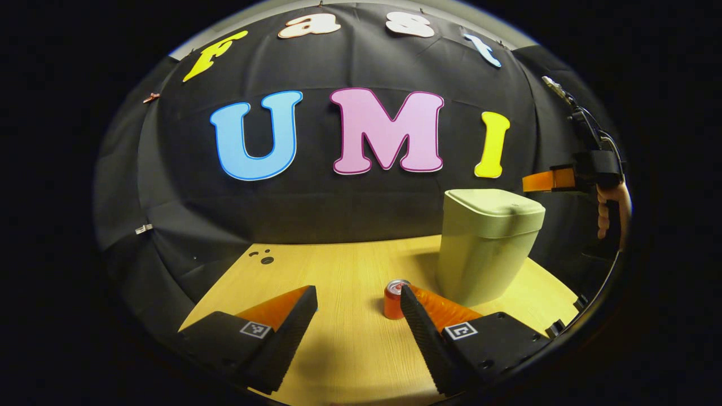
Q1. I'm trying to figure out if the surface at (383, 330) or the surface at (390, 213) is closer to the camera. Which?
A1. surface at (383, 330)

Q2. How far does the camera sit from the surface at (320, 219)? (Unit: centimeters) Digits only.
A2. 63.9

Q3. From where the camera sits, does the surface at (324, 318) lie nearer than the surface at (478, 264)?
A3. No.

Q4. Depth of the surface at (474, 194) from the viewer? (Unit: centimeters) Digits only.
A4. 35.6

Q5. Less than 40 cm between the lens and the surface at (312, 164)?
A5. No.

